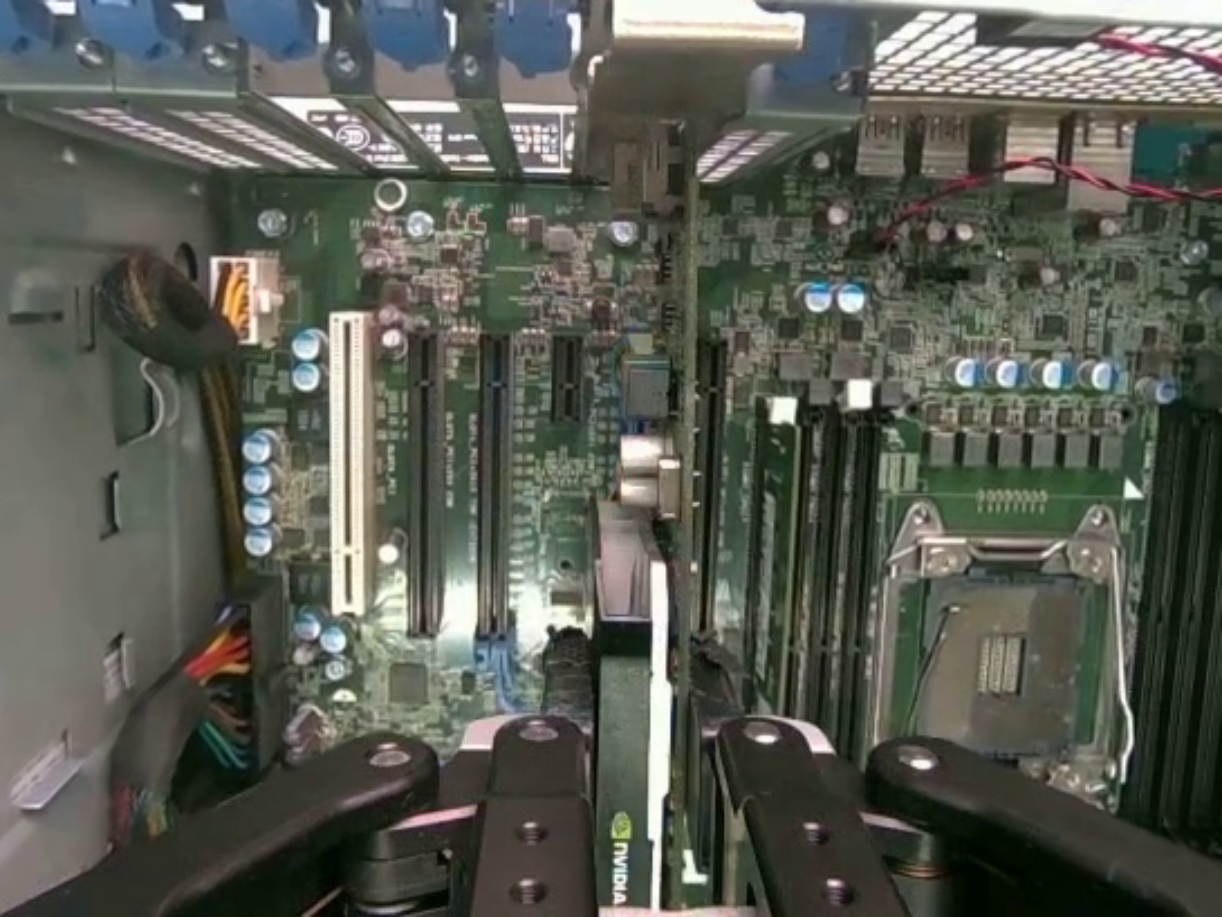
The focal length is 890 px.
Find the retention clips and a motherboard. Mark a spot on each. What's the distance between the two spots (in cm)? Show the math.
Retention clips: pixel (281, 14), depth: about 13.0 cm
Motherboard: pixel (548, 288), depth: about 25.6 cm
Offset in the image plane: about 4.2 cm
Depth offset = 25.6 - 13.0 = 12.6 cm
Distance = sqrt(offset in the image plane^2 + depth offset^2) = sqrt(4.2^2 + 12.6^2) = 13.3 cm
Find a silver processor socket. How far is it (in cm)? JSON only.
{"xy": [1007, 626], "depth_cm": 27.0}
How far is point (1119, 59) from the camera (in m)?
0.176
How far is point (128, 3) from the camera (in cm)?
12.7
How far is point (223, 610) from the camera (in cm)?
24.0
